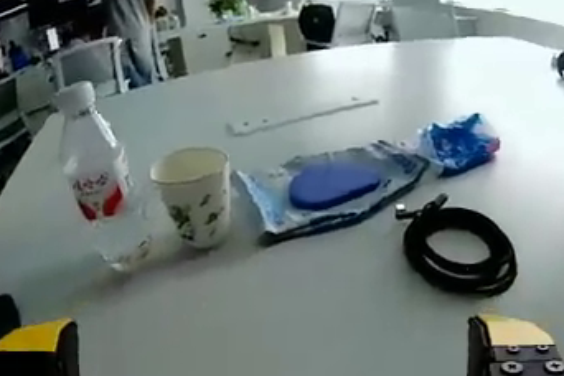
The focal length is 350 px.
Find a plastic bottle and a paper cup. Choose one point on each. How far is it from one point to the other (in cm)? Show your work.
Plastic bottle: pixel (94, 167), depth ≈ 26.3 cm
Paper cup: pixel (198, 187), depth ≈ 29.3 cm
Offset in the image plane ≈ 8.5 cm
Depth offset = 29.3 - 26.3 = 3.0 cm
Distance = √(offset in the image plane² + depth offset²) = √(8.5² + 3.0²) = 9.0 cm
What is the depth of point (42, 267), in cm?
32.5
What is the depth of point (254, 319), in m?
0.25
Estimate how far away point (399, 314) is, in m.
0.24
